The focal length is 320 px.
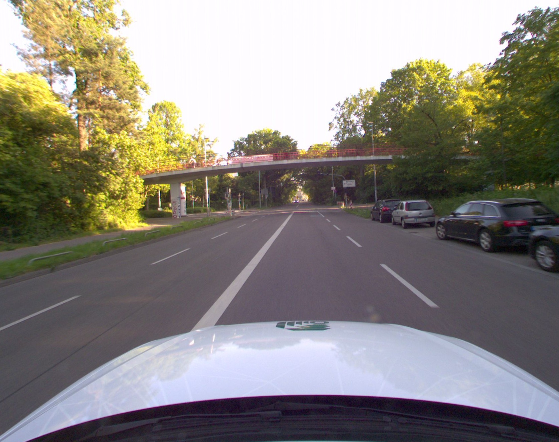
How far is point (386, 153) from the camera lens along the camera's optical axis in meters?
41.1

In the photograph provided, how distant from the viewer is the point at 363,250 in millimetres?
9557

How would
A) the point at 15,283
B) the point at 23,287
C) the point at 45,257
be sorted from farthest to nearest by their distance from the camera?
the point at 45,257
the point at 15,283
the point at 23,287

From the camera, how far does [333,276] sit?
6.36m

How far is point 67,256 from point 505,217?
13159 mm

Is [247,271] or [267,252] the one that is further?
[267,252]

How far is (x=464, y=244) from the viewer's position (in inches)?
406

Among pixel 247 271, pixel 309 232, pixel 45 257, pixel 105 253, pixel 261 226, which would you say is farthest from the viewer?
pixel 261 226

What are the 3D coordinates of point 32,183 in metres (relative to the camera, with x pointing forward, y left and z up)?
(15.12, 11.00, 1.71)

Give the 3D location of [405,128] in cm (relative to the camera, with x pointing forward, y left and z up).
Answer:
(2563, -1043, 751)

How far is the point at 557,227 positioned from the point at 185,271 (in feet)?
26.1

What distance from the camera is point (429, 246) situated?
10234 millimetres

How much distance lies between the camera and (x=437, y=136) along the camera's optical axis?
85.5 feet

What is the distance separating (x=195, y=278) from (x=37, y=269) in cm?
554

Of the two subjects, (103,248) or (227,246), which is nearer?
(227,246)

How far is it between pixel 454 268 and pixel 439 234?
5.79 m

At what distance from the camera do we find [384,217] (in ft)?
67.1

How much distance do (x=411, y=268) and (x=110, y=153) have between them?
21711mm

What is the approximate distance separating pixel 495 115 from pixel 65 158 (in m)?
28.5

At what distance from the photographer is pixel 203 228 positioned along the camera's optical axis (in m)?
24.2

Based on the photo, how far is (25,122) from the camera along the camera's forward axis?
53.7 feet

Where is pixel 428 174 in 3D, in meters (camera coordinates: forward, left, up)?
(23.05, -11.05, 3.36)

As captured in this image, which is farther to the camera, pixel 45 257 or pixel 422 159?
pixel 422 159
